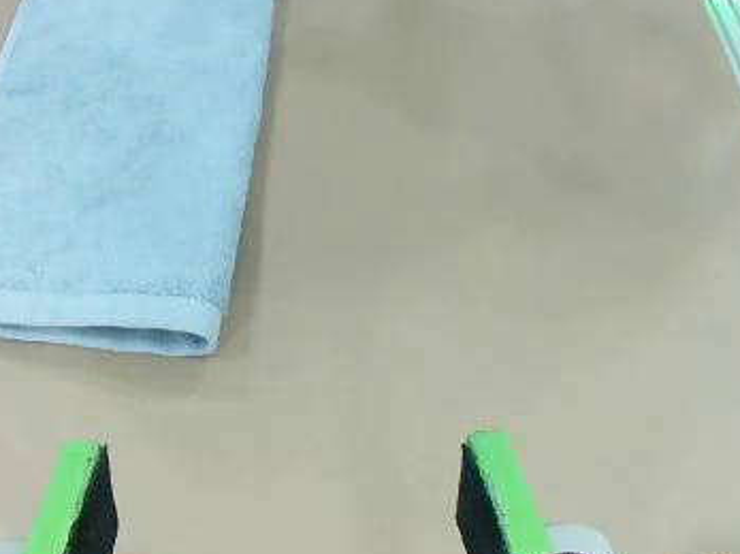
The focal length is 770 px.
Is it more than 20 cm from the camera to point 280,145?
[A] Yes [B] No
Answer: A
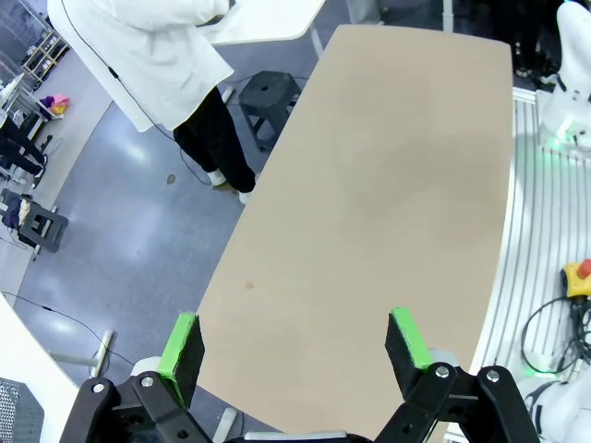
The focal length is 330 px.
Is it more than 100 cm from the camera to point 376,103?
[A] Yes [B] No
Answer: B
